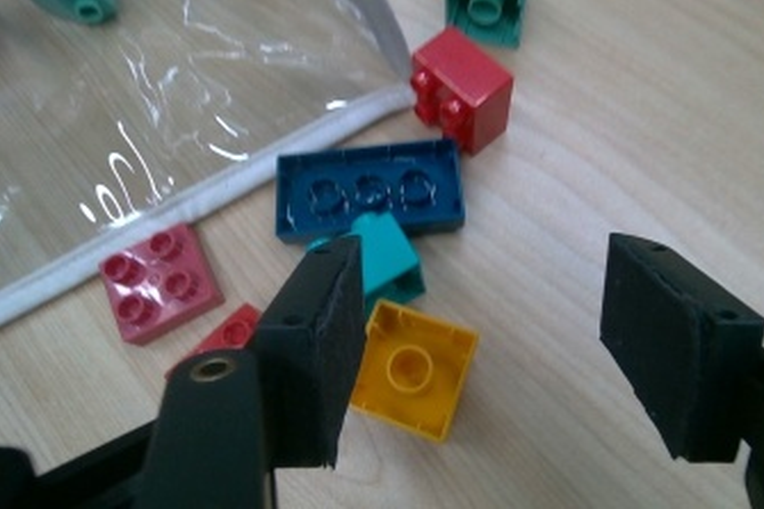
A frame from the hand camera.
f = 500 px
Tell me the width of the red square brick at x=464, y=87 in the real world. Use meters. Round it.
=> 0.04 meters
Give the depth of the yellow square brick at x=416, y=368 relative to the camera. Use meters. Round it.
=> 0.14 meters
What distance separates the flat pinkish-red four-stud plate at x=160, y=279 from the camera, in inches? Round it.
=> 7 inches
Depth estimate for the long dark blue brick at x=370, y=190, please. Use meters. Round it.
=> 0.18 meters
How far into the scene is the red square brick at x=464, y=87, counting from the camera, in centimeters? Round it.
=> 16 centimeters
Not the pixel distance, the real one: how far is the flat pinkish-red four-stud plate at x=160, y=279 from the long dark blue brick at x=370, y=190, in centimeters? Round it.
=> 8 centimeters
